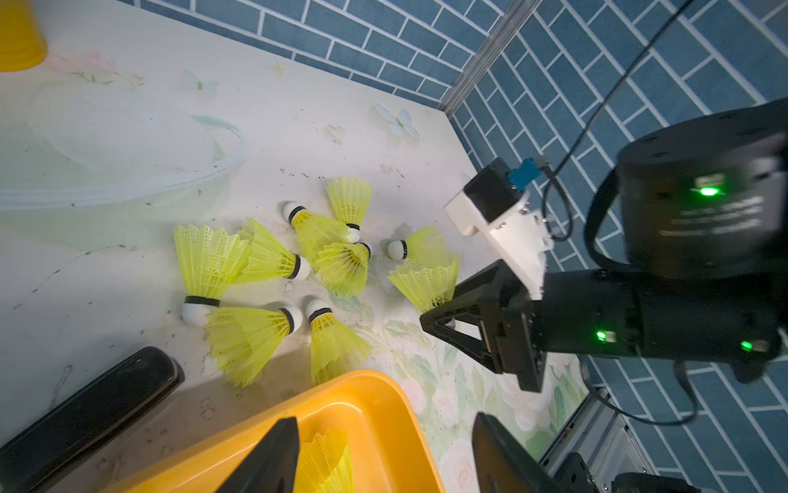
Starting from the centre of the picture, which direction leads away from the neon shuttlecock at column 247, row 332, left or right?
Right.
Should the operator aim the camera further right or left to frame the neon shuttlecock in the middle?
Left.
